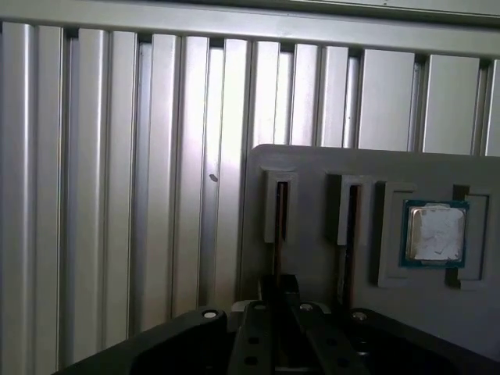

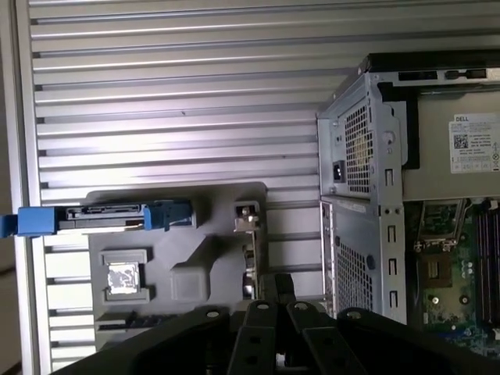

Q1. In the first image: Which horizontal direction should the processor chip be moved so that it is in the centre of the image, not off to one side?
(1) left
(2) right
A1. 1

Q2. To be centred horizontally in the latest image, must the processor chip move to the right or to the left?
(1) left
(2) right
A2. 2

